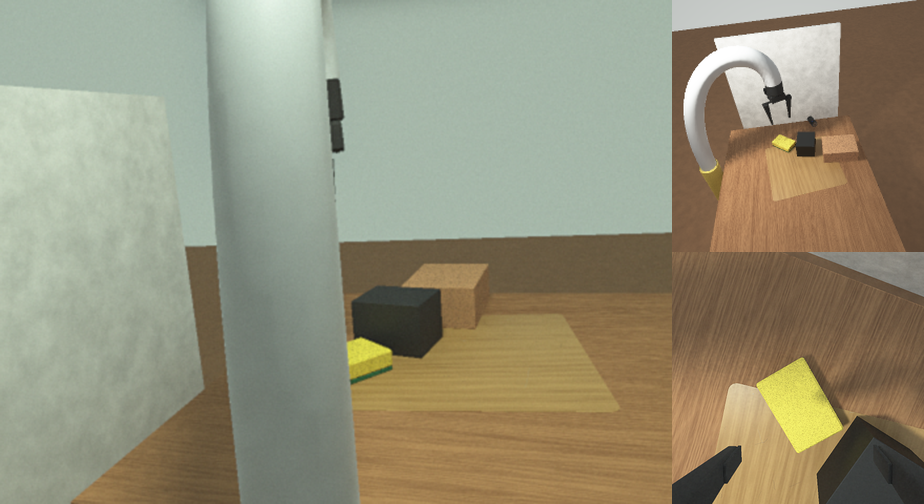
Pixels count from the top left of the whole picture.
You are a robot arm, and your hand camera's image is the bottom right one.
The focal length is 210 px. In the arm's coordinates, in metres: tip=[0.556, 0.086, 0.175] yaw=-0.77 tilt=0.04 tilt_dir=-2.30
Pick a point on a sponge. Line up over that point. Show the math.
Sponge: pixel (800, 405)
Spot straight below the gripper: (806, 402)
Offset right in the image ~ -0.008 m
Offset up in the image ~ -0.003 m
Image right, in the arm's axes = (cos(yaw), sin(yaw)) = (cos(-0.77), sin(-0.77)) = (0.718, -0.696)
Image up, in the arm's axes = (-sin(yaw), cos(yaw)) = (0.696, 0.718)
Move = offset right * image right + offset up * image up = -0.008 * (0.718, -0.696) + (-0.003) * (0.696, 0.718) = (-0.008, 0.003) m
Goal = tip + move = (0.556, 0.086) + (-0.008, 0.003) = (0.548, 0.089) m
Distance to move = sqrt((-0.008)**2 + 0.003**2) = 0.009 m
Lined up before moving (within 0.02 m)? 0.009 < 0.02, so yes
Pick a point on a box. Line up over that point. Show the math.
Box: pixel (859, 470)
Spot straight below the gripper: (806, 402)
Offset right in the image ~ 0.053 m
Offset up in the image ~ -0.060 m
Image right, in the arm's axes = (cos(yaw), sin(yaw)) = (cos(-0.77), sin(-0.77)) = (0.718, -0.696)
Image up, in the arm's axes = (-sin(yaw), cos(yaw)) = (0.696, 0.718)
Move = offset right * image right + offset up * image up = 0.053 * (0.718, -0.696) + (-0.060) * (0.696, 0.718) = (-0.004, -0.080) m
Goal = tip + move = (0.556, 0.086) + (-0.004, -0.080) = (0.552, 0.006) m
Distance to move = sqrt((-0.004)**2 + (-0.080)**2) = 0.080 m
Lined up before moving (within 0.02 m)? 0.080 >= 0.02, so no
